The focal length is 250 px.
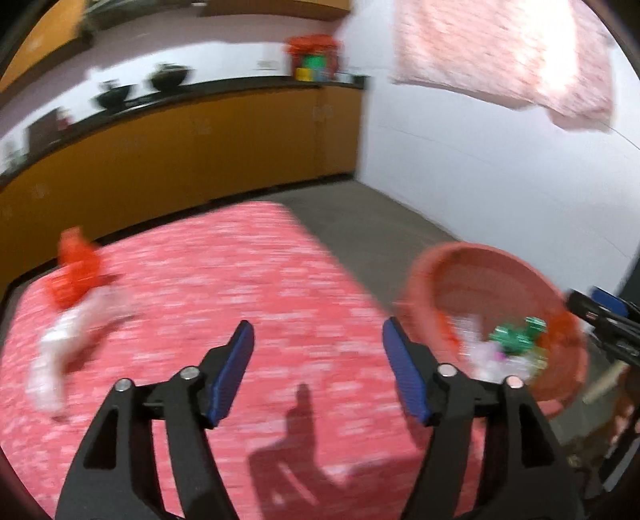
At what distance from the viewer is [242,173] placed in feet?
4.729

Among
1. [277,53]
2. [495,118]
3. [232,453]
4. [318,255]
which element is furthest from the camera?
[277,53]

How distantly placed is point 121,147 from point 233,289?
138.8 centimetres

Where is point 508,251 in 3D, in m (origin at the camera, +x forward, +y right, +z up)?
(0.986, 0.956, 0.045)

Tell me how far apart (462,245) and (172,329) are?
395 mm

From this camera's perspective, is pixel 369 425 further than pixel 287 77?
No

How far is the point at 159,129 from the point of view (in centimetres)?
101.1

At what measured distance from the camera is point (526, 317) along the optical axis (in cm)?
28.9

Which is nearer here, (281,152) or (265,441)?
(265,441)

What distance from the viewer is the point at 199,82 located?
4.358 feet

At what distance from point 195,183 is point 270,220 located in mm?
1242

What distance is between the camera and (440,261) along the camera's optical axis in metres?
0.310

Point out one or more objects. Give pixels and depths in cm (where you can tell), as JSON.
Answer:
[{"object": "orange bag", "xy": [76, 275]}, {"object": "basket", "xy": [472, 260], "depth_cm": 33.8}, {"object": "pink flowered tablecloth", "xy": [239, 280], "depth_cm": 25.8}, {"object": "clear plastic wrapper", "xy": [60, 352]}]

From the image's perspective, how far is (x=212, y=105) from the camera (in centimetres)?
109.6

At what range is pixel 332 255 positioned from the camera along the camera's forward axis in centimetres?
114.2

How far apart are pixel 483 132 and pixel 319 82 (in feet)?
3.427

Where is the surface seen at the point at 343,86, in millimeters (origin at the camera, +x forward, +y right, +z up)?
(1383, 164, 1189)

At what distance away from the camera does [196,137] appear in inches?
45.54
